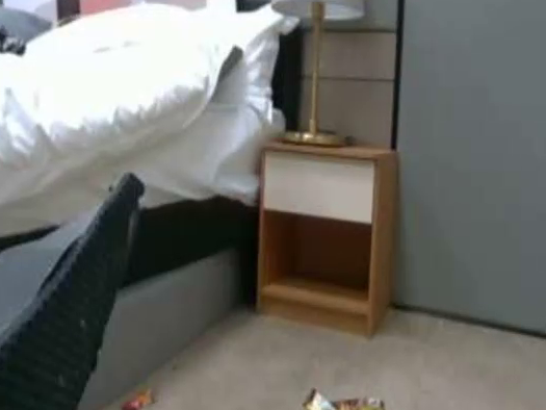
Along the camera's viewing axis, point [217, 184] is one hundred forty-three centimetres out.
Of point [406, 131] and point [46, 167], the one with the larger depth is point [406, 131].
The 3D distance between point [154, 253] and point [217, 184] comes to twenty-four centimetres.
From point [242, 362] to point [46, 167] it is sixty-six centimetres.
The camera's distance to point [440, 77] comes out to one hundred sixty-five centimetres.
Measured point to point, point [440, 77] and point [351, 257] are fifty-five centimetres apart.
The picture puts point [154, 253] at a depth of one hundred twenty-eight centimetres.
